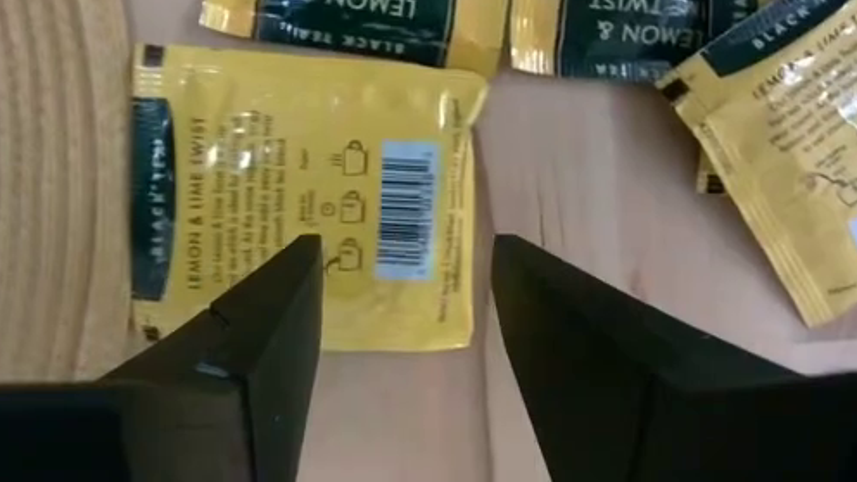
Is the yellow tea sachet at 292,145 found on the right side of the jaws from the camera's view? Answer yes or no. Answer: no
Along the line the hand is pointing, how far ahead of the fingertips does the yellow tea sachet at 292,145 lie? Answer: 1.8 cm along the approach axis.
